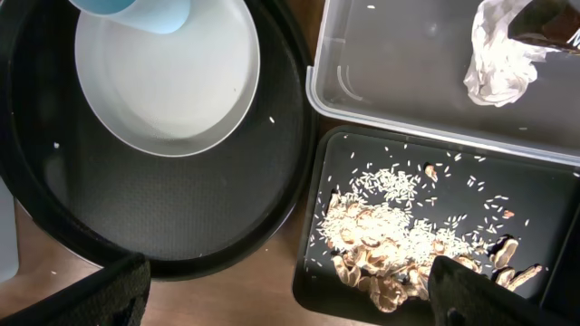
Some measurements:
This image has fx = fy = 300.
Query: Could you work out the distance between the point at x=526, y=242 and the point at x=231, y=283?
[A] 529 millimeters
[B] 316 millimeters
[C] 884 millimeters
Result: B
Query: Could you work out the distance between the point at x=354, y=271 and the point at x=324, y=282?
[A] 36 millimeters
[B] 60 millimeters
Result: A
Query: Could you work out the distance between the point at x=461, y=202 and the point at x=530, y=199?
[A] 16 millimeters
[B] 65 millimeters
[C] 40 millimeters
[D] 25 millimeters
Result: B
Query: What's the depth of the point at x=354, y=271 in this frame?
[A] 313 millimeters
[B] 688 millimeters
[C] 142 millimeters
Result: A
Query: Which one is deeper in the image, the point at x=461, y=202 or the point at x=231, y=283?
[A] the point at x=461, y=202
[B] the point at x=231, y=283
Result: B
